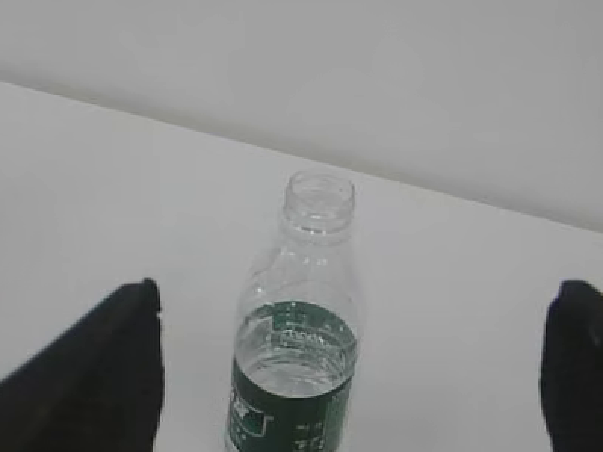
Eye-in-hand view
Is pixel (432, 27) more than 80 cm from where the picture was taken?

no

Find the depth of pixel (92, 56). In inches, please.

25.8 in

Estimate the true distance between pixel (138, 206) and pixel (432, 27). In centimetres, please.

25.9 cm

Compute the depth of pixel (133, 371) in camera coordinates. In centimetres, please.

10.8 cm

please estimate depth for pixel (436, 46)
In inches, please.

22.0 in

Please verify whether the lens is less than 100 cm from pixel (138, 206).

yes

